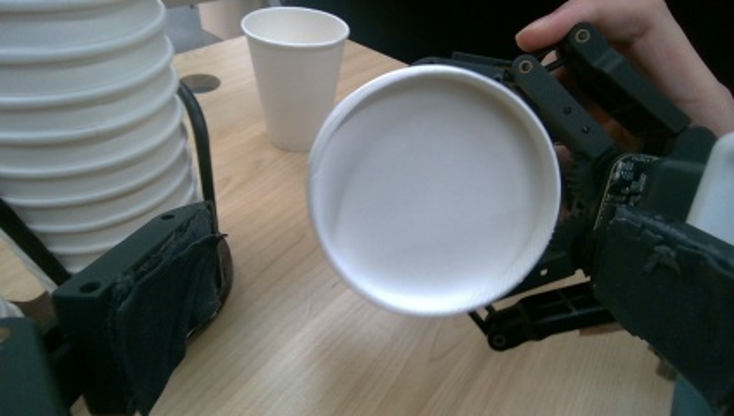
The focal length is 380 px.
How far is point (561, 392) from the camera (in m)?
0.225
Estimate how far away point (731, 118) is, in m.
0.144
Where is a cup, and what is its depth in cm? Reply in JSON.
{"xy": [435, 177], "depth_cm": 9.6}
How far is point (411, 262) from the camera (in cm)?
9.6
